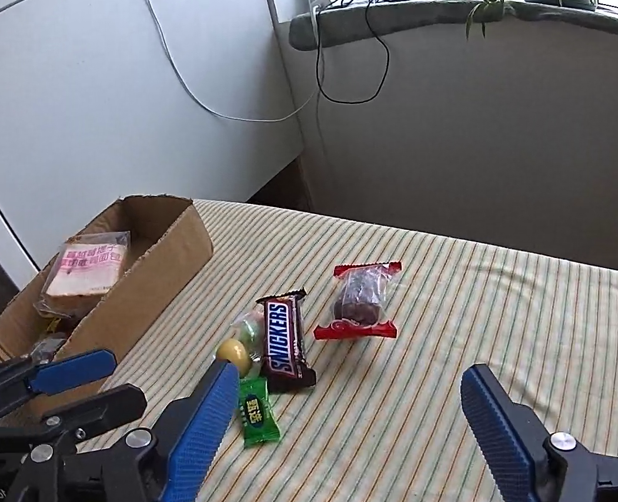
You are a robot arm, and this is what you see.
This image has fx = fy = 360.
Q1. distance from pixel x=147, y=238 to pixel x=112, y=74? Use centimetres. Use a full sentence.
A1. The straight-line distance between pixel x=147, y=238 and pixel x=112, y=74 is 25.2 cm.

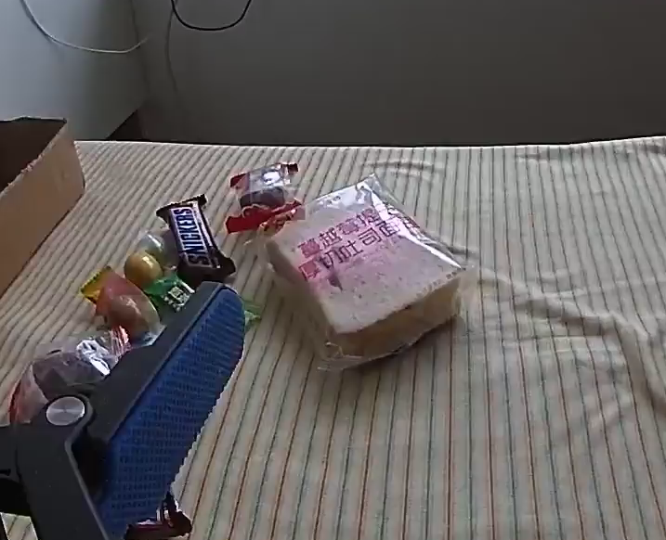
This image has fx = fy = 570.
Q2. distance from pixel x=472, y=343 to pixel x=412, y=475? Use centimetres. Use a full sentence.
A2. The straight-line distance between pixel x=472, y=343 and pixel x=412, y=475 is 8.9 cm.

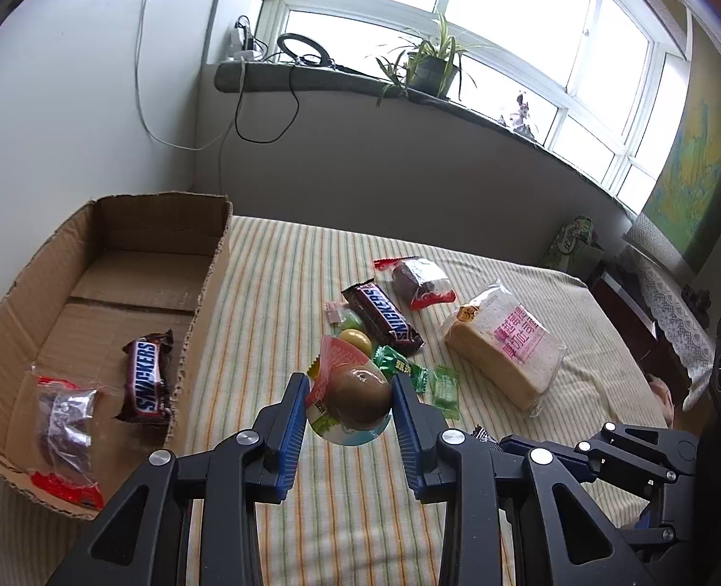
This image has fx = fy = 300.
Q3. distance from pixel x=253, y=111 to pixel x=198, y=510? Use centimetres. Use a full sentence.
A3. The straight-line distance between pixel x=253, y=111 and pixel x=198, y=510 is 69.5 cm.

